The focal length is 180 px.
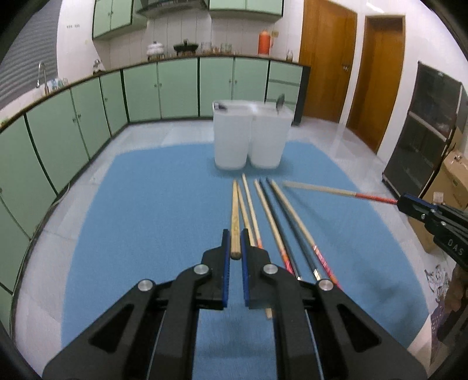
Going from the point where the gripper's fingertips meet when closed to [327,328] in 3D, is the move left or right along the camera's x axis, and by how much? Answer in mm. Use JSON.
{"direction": "right", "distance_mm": 33}

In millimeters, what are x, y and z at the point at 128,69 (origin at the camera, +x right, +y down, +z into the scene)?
(-1226, -1404, 1429)

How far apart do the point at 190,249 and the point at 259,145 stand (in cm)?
23.1

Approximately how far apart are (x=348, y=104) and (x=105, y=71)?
3.275 metres

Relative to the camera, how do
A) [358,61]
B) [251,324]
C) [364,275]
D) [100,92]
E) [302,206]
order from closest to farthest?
[251,324], [364,275], [302,206], [100,92], [358,61]

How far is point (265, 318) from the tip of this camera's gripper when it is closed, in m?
0.117

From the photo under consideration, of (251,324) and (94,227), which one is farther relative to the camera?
(94,227)

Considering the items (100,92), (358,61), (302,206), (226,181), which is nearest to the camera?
(302,206)

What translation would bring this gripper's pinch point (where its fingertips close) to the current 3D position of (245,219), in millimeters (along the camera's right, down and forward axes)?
(17, 7, 136)

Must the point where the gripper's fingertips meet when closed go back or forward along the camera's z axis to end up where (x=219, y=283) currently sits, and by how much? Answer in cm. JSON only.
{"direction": "back", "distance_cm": 5.9}

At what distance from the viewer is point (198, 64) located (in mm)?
1509

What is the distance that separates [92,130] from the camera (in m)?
1.192

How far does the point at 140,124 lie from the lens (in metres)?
1.933

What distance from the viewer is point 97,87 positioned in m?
1.114

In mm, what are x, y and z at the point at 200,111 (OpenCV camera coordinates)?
(-389, -918, 1891)

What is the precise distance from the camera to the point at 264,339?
143 millimetres

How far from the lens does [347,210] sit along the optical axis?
29.8cm

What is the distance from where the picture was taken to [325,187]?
0.344m

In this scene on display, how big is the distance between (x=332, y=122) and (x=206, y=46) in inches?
84.84

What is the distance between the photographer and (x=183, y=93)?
1728 mm

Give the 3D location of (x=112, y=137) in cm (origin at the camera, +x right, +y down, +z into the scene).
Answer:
(-137.4, -61.1, 160.6)

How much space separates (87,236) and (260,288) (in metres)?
0.297

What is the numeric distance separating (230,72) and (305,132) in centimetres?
109.6

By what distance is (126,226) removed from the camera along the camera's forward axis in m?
0.243

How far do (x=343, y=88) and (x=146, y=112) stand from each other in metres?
2.832

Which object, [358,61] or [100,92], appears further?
[358,61]

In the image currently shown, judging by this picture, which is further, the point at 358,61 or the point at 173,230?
the point at 358,61
